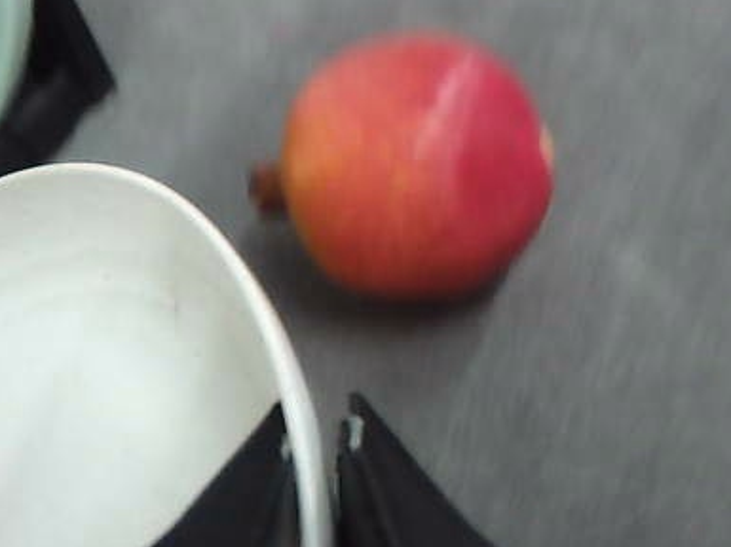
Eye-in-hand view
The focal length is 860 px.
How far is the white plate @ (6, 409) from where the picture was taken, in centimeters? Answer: Roughly 18.4 centimeters
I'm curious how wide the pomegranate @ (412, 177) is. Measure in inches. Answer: Roughly 3.1 inches
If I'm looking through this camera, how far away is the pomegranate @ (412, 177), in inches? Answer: Roughly 8.8 inches
